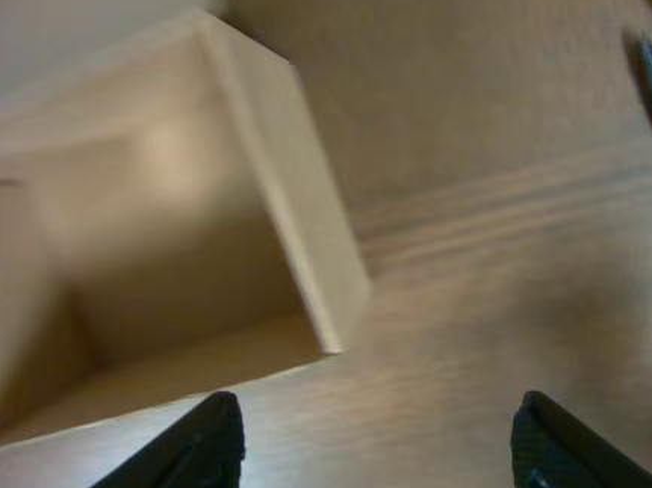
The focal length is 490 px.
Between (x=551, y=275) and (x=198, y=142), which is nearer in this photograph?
(x=551, y=275)

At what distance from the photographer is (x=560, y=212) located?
258 millimetres

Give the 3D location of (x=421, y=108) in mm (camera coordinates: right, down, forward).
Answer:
(53, -75, 266)

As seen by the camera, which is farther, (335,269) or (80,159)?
(80,159)

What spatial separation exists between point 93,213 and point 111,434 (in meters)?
0.151

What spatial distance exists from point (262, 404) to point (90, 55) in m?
0.236

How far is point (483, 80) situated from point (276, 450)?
0.262 meters

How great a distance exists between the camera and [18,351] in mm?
290

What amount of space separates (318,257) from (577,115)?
0.524 feet

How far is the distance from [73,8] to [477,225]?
265 mm

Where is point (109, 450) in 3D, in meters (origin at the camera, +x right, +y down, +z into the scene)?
(-0.146, 0.142, 0.356)

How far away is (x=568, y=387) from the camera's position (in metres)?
0.275

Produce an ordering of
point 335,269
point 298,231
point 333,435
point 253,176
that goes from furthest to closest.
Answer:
point 333,435
point 253,176
point 335,269
point 298,231

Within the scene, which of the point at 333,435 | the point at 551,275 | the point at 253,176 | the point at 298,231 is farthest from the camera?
the point at 333,435

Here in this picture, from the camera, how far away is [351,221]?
0.287 metres

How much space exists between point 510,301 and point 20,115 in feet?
0.842

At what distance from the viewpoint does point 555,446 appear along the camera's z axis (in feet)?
0.228

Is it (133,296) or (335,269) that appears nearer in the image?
(335,269)

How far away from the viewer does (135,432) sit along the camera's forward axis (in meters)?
0.349

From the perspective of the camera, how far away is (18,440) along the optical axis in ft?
0.824

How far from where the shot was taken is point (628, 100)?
0.786 ft

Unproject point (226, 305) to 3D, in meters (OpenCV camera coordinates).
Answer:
(-0.060, 0.038, 0.315)

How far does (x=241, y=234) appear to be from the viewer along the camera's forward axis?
0.304 m
